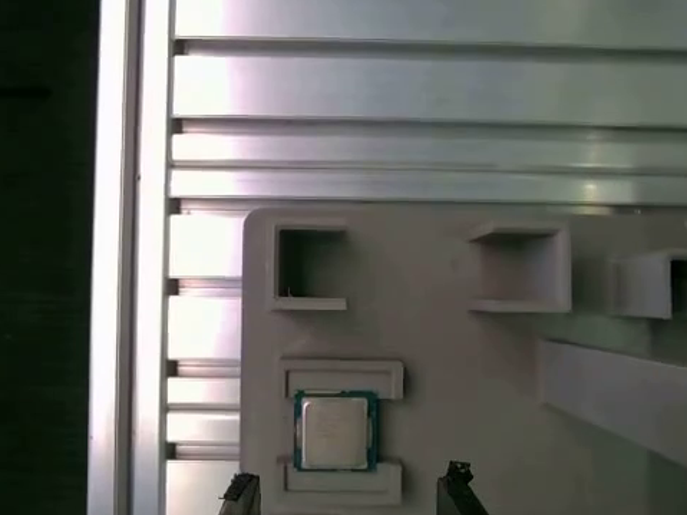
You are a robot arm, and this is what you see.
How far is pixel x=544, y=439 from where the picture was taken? about 27.5 centimeters
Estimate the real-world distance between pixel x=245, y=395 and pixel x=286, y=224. about 8.7 centimeters
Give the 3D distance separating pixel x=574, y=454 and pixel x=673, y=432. about 10.6 centimeters
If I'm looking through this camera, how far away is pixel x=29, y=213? about 111.0 centimeters
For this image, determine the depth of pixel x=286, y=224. about 24.0 centimeters
